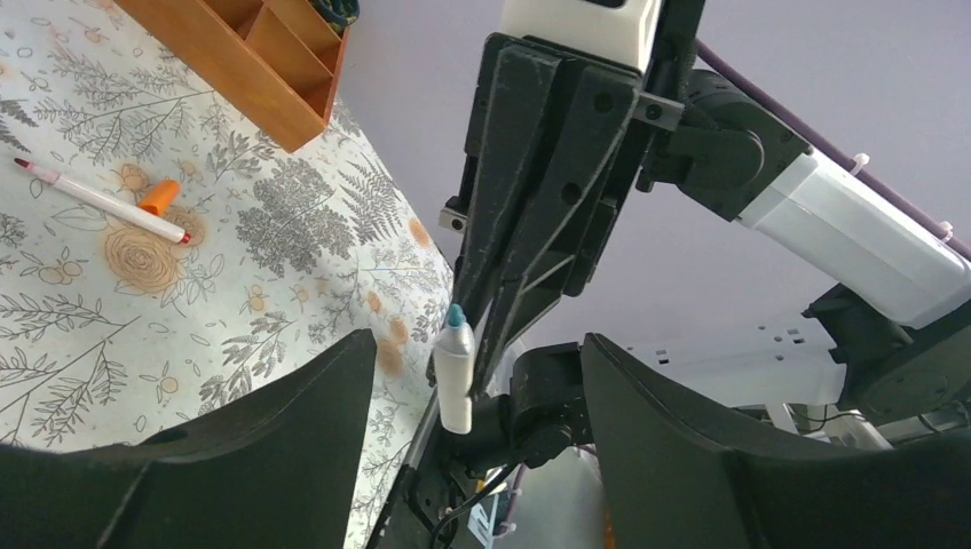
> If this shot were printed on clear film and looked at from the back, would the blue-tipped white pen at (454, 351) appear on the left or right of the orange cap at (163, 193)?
Left.
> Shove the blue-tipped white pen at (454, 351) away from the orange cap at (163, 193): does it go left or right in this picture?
Right.
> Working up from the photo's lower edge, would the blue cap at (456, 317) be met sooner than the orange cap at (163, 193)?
Yes.
